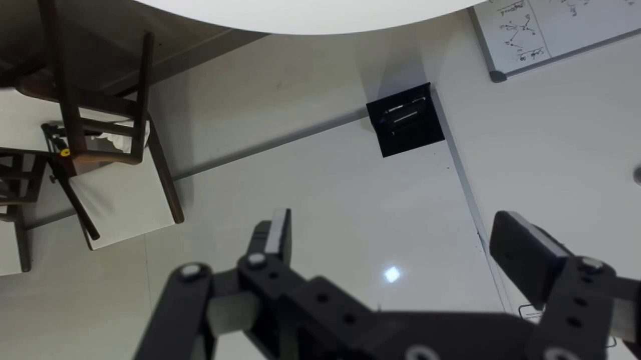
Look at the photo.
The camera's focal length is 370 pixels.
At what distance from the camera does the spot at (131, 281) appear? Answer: 1.61 m
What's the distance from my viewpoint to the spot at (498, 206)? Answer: 1.17 m
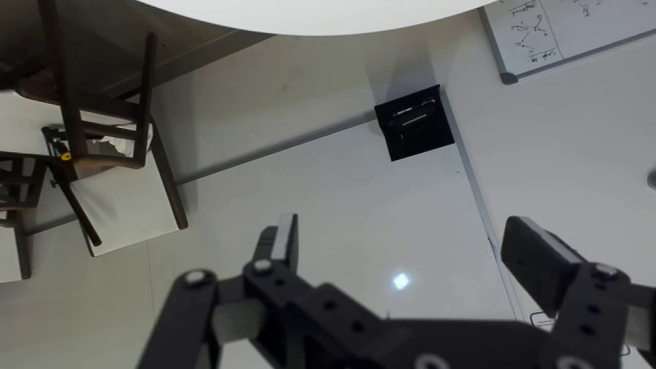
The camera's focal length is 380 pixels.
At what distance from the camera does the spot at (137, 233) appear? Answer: 1.54 m
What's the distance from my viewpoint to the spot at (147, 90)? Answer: 1.35 m
